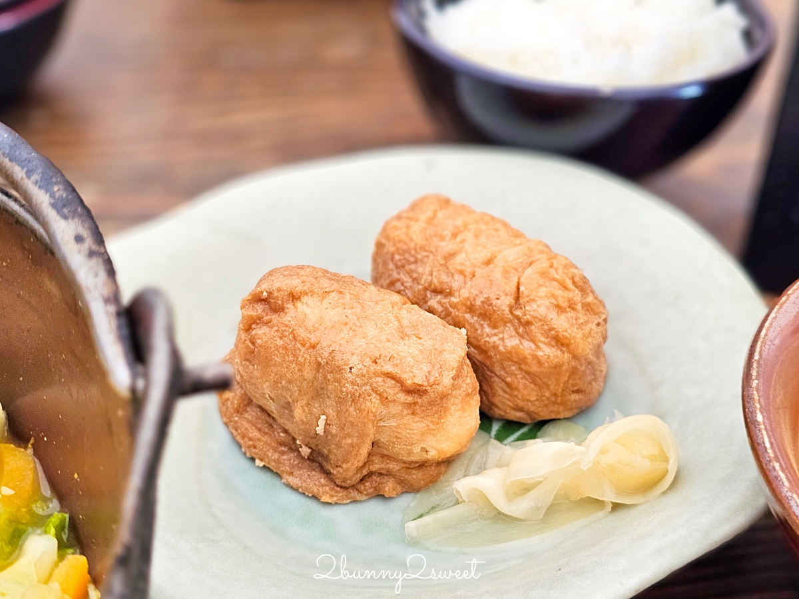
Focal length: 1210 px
<question>How far from the camera would you say the fried tofu pouch at (348,386) is? Use centimetres.</question>
<answer>29.1 centimeters</answer>
<question>Tell me the distance from the viewpoint to the spot at pixel (472,307). Use centimetres.</question>
<answer>31.3 centimeters</answer>
<question>What distance separates the spot at pixel (666,508) from the camera? Use centimetres.</question>
<answer>29.1 centimeters</answer>
<question>Any idea how far the fried tofu pouch at (348,386) is from the spot at pixel (266,186)? Use centimetres.</question>
<answer>13.4 centimeters</answer>
<question>Measure how far the spot at pixel (472,307) and the spot at pixel (666,508) are from each other. Use centimetres.</question>
<answer>7.0 centimeters</answer>
